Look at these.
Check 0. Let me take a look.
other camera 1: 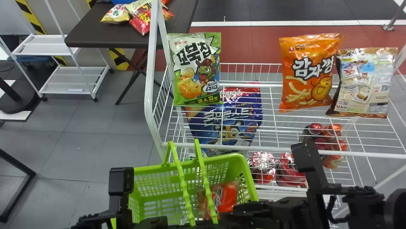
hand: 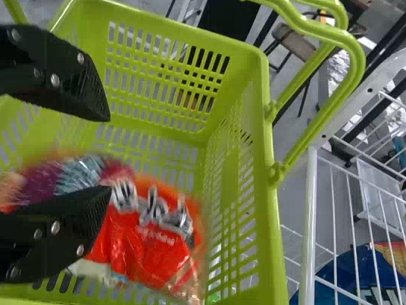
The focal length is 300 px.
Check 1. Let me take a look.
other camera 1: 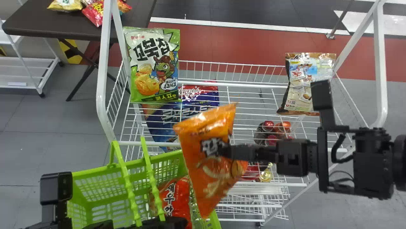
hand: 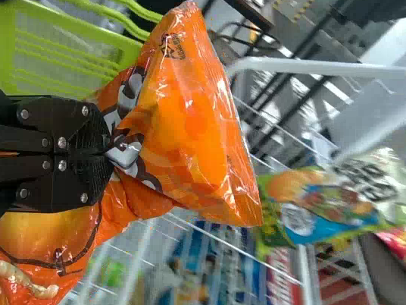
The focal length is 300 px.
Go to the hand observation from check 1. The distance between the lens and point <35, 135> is 5 inches.
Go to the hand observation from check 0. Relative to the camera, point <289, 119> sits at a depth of 91 inches.
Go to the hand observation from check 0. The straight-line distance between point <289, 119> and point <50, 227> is 91 inches.
